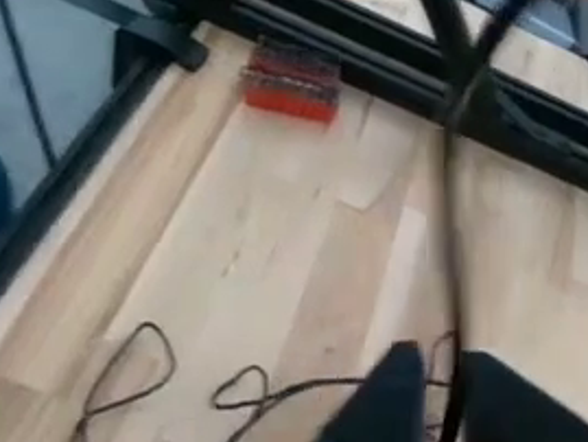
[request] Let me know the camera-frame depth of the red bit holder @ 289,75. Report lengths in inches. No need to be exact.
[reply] approx. 20 inches
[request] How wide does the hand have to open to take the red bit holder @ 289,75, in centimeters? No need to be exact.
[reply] approx. 7 centimeters
